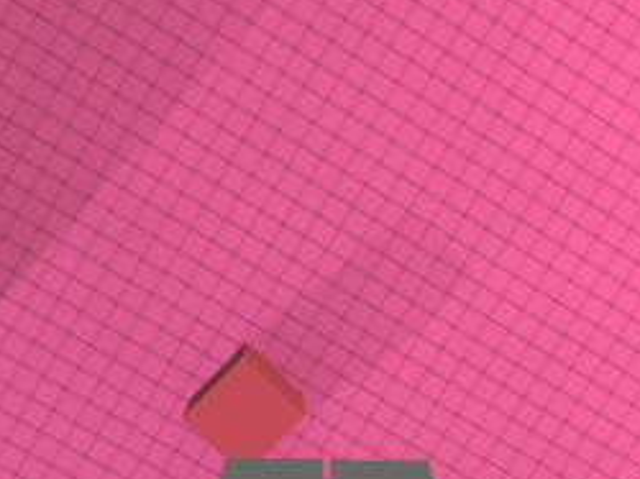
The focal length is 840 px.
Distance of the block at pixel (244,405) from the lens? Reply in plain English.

Estimated at 39.0 centimeters.

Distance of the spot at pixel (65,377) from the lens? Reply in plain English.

Estimated at 42.7 centimeters.

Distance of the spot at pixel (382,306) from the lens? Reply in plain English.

Estimated at 43.2 centimeters.

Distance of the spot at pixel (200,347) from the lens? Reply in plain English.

Estimated at 42.9 centimeters.

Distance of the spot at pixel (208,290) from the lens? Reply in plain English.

Estimated at 42.7 centimeters.

